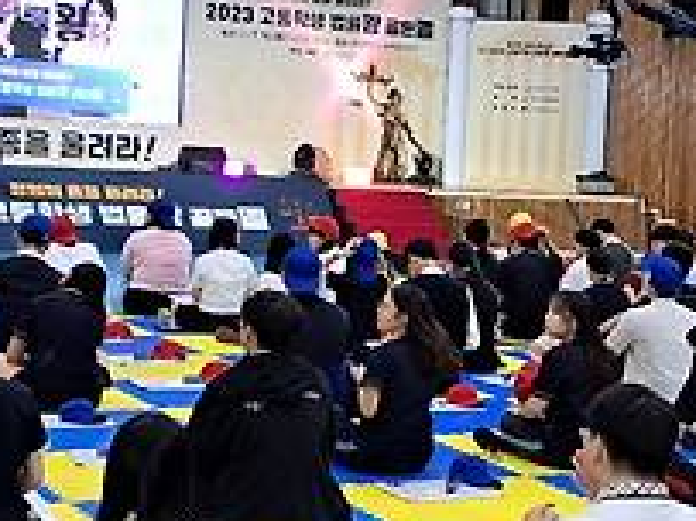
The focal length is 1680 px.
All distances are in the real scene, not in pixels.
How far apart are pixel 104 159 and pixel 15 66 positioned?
1613 millimetres

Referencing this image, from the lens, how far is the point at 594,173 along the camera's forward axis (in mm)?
25271

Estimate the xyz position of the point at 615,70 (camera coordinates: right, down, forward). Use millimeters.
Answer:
(4105, -2920, 25556)

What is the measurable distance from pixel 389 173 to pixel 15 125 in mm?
5453

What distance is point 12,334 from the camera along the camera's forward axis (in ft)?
29.8

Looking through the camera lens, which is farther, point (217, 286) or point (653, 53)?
point (653, 53)

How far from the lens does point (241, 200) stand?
68.3 feet

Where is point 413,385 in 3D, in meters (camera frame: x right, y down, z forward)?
(0.30, 0.57, 7.68)

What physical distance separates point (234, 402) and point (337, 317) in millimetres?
1881

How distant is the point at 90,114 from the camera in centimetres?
2185

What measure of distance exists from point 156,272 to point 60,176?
7.05 metres

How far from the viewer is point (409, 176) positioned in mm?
24012

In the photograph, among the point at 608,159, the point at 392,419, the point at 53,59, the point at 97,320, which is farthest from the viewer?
the point at 608,159

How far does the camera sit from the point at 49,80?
21.6 meters

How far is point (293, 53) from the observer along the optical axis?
23355mm

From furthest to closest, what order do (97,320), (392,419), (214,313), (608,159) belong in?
(608,159) > (214,313) > (97,320) > (392,419)

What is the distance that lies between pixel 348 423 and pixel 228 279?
4076 mm

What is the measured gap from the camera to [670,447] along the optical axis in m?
3.93

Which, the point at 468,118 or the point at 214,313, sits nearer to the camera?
the point at 214,313

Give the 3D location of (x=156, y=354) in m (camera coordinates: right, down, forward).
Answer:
(-1.25, 0.61, 11.15)

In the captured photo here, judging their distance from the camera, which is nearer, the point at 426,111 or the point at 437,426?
the point at 437,426

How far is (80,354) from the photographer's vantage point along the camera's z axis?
352 inches

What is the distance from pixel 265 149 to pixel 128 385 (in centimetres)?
1344
